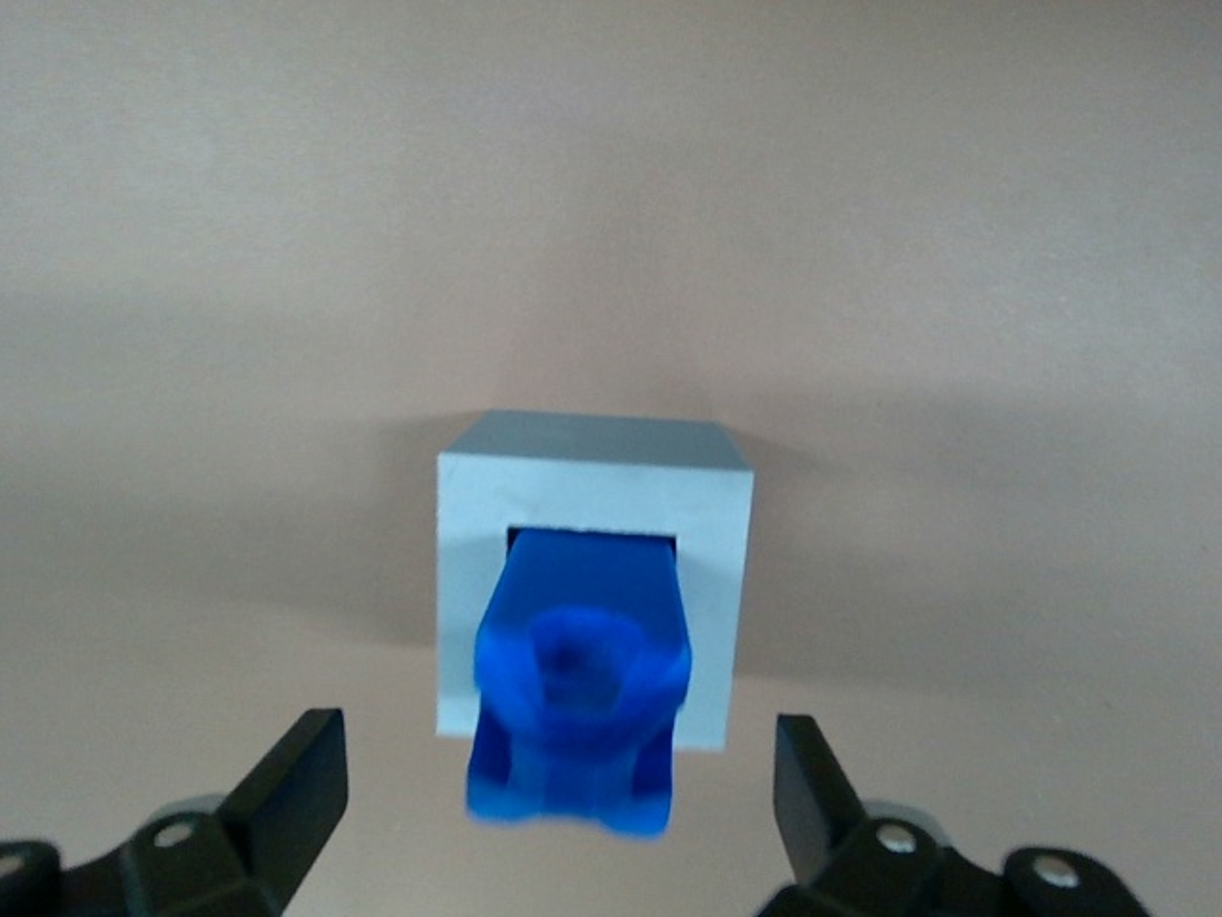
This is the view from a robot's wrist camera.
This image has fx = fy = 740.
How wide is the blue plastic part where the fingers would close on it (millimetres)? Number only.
46
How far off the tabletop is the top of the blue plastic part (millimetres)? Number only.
143
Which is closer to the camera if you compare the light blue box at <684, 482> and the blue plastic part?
blue plastic part
